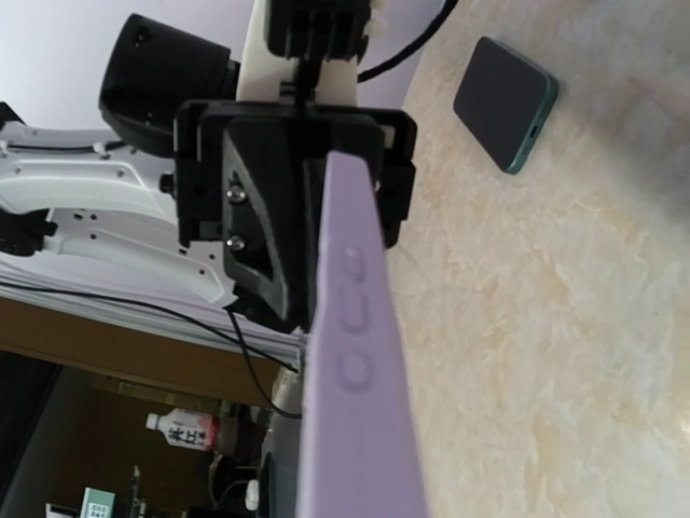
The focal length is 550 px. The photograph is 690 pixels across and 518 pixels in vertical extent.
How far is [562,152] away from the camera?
0.31m

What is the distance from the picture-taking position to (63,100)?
0.70 meters

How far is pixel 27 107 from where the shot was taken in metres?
0.70

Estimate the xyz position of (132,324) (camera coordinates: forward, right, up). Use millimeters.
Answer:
(867, -341, -107)

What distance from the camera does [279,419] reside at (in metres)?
0.92

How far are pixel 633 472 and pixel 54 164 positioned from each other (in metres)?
0.40

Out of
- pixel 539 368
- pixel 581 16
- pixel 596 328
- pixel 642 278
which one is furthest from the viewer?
pixel 581 16

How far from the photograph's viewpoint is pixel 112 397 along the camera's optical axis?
6.16m

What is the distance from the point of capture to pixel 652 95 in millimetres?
238

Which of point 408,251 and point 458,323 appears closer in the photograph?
point 458,323

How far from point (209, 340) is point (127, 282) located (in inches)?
6.38

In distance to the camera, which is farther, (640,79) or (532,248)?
(532,248)

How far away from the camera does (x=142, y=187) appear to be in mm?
359

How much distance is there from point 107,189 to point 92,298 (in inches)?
20.88

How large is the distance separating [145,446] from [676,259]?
616.2 cm

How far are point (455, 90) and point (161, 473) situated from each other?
5.61m

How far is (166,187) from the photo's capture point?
34.9 cm

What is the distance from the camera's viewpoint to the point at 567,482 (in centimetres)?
23.5

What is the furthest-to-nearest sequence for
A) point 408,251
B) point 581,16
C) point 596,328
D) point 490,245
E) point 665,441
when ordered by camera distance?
point 408,251
point 490,245
point 581,16
point 596,328
point 665,441

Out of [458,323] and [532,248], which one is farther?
[458,323]

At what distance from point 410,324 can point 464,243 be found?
101mm

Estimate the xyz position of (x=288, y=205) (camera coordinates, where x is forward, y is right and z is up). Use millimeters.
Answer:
(174, -16, 17)

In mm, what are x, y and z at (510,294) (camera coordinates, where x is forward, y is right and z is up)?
(330, 105, -21)
